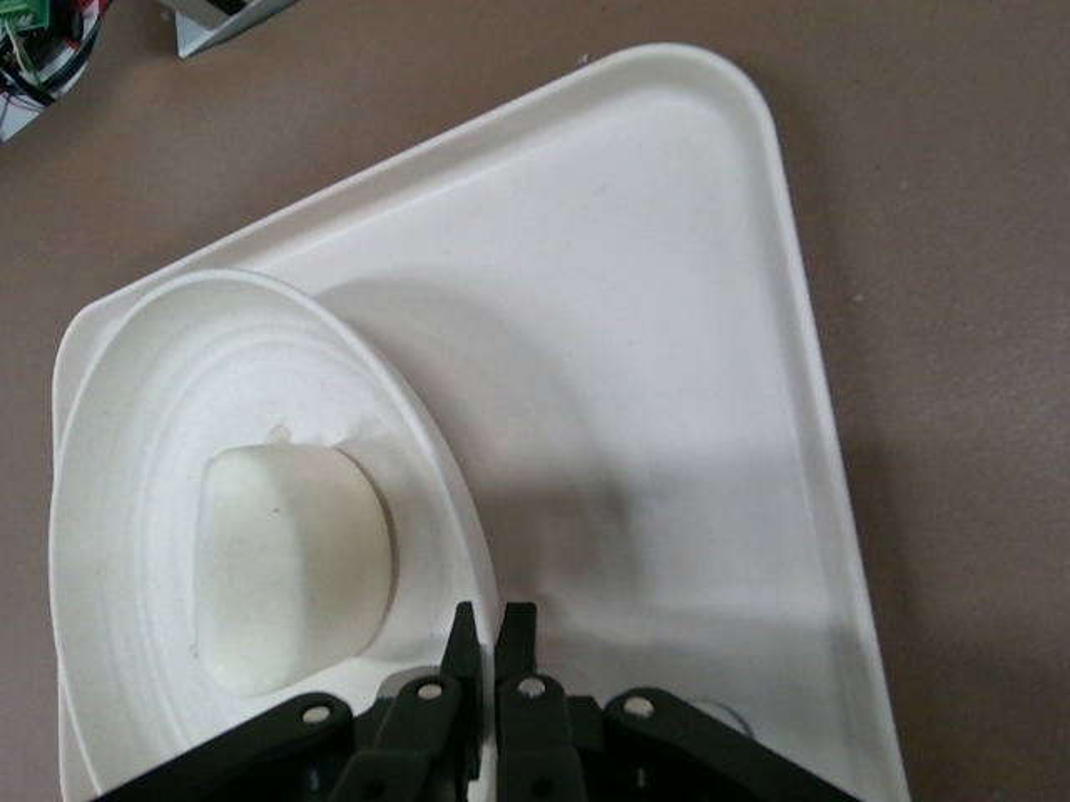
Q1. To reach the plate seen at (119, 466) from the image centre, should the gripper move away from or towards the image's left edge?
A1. Towards

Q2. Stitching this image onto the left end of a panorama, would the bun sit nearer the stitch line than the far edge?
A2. No

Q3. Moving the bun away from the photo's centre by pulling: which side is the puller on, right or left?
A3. Left

